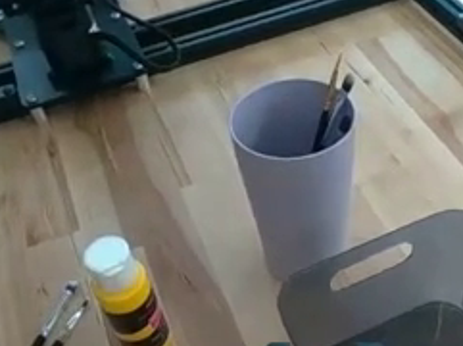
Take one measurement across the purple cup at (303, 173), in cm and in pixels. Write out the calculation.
Physical span ~ 6.5 cm
Endpoints: (246, 189), (352, 160)
Apparent span = sqrt((352 - 246)**2 + (189 - 160)**2) = 110 px
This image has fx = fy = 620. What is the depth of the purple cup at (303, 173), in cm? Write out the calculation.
Depth = focal length * physical span / apparent span = 620 * 6.5 / 110 = 36.6 cm
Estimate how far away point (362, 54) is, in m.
0.617
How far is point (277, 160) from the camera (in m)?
0.342
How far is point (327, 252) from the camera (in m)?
0.424
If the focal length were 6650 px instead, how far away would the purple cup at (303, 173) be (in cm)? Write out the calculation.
Depth = focal length * physical span / apparent span = 6650 * 6.5 / 110 = 393.0 cm
